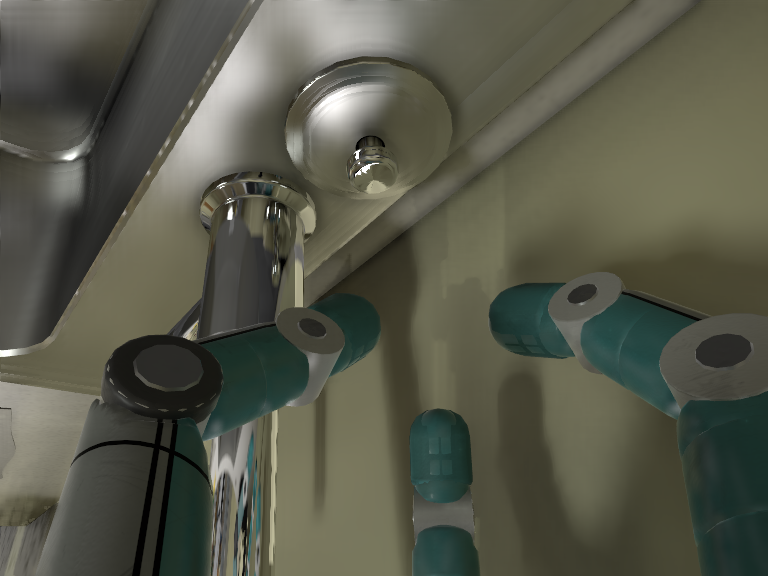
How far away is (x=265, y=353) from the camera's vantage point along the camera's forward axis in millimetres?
91

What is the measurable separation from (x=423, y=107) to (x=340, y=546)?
0.638ft

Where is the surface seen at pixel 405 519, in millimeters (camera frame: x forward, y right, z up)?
(194, 9, -95)

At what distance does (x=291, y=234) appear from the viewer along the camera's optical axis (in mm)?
207

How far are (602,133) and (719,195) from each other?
52 millimetres

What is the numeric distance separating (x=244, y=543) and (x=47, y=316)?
27.0 centimetres

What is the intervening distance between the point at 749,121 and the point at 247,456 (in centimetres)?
18.7

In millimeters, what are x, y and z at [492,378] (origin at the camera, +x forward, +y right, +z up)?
(183, 42, -35)

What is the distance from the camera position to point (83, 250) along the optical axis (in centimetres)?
29.1

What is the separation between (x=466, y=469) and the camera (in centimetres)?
13.4

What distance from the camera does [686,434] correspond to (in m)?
0.066

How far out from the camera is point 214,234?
7.98 inches

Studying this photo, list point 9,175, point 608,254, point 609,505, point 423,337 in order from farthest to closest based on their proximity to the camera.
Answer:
point 9,175 → point 423,337 → point 608,254 → point 609,505

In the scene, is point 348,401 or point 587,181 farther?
point 348,401

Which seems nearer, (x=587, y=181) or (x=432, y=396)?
(x=587, y=181)

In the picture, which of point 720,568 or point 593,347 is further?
point 593,347

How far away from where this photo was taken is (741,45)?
15.0 cm

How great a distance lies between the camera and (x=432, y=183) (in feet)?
0.743

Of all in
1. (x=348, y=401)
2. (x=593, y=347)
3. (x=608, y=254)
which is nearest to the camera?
(x=593, y=347)

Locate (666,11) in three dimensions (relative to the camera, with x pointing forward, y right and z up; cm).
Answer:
(16.7, 9.9, 9.7)

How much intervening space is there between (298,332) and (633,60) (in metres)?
0.165

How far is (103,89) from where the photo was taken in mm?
350

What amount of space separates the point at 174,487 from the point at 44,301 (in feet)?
1.138
